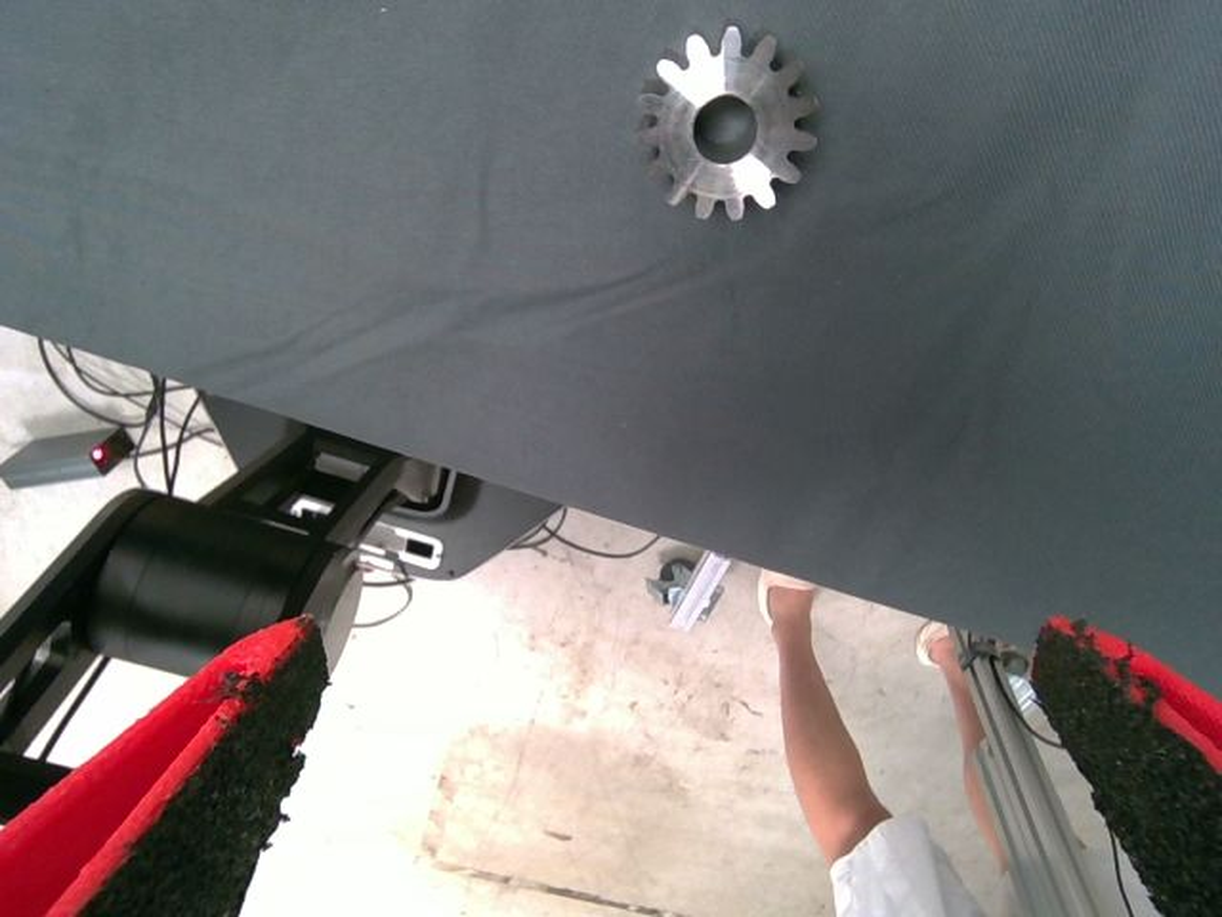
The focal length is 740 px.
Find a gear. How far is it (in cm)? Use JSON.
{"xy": [736, 75], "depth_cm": 16.5}
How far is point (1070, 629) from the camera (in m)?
0.089
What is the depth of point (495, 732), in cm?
197.0
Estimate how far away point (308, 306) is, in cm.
23.2
